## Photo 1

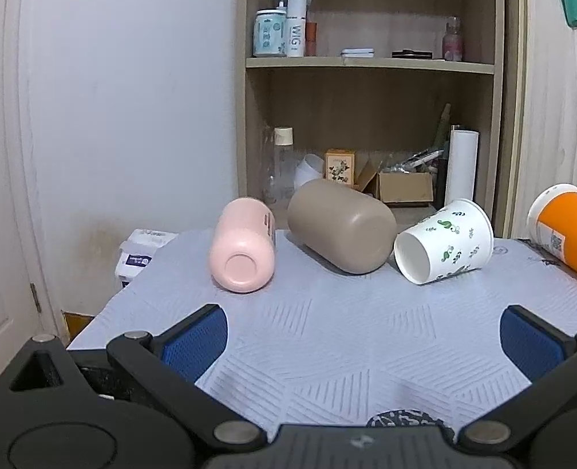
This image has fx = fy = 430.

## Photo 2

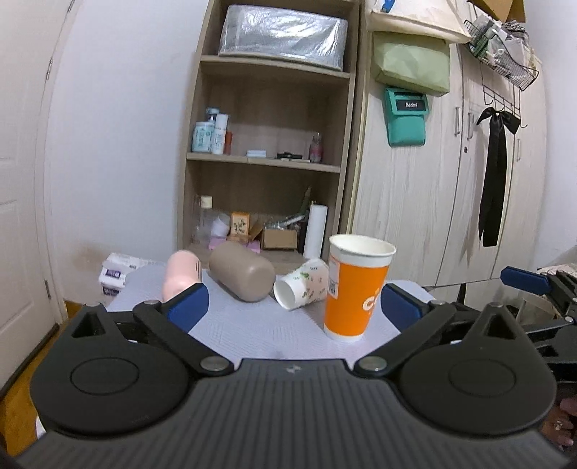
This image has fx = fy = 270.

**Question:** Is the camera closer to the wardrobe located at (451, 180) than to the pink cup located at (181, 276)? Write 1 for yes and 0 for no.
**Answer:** 0

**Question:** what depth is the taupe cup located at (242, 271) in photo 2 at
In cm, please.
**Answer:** I'd estimate 39 cm.

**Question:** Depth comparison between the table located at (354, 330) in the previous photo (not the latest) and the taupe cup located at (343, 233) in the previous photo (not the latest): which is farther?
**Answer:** It's the taupe cup.

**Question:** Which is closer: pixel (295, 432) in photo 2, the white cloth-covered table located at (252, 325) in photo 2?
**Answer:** It's pixel (295, 432) in photo 2.

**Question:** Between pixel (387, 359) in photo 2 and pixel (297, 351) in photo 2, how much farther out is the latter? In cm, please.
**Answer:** Approximately 25 cm.

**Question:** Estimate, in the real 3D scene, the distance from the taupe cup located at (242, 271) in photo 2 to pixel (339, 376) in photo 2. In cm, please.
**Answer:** roughly 35 cm

